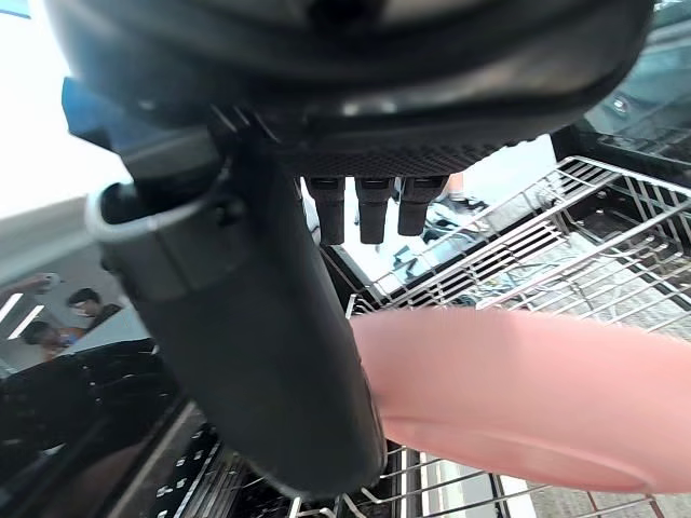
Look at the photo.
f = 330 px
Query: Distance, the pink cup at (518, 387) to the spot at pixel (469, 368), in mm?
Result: 14
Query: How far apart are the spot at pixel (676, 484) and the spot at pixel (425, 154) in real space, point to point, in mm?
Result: 131
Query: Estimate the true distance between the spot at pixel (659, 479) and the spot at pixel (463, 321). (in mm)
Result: 77
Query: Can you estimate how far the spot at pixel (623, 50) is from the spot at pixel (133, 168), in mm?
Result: 72
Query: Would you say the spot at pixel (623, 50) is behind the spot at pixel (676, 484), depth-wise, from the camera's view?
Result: no
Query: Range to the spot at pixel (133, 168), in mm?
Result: 49
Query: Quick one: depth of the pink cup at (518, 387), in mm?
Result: 92
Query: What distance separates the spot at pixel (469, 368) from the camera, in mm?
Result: 96
